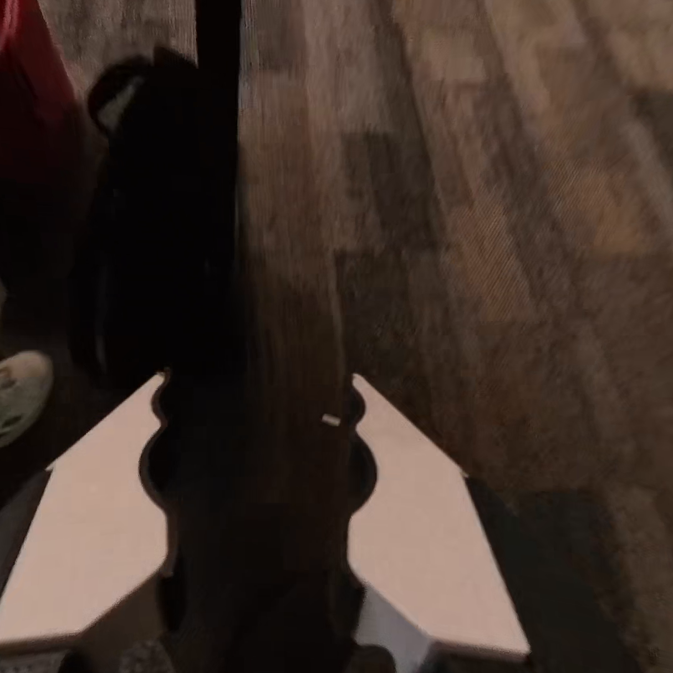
[INFO] the carpet floor at [506, 170] depth value: 116.6 cm.
[INFO] pixel [601, 640] distance to camera: 6.3 cm.
[INFO] sensor-to-pixel [37, 505] distance: 7.0 cm.
[INFO] straight-line distance the black bag at [143, 181] to the carpet floor at [506, 170]: 86.5 cm.
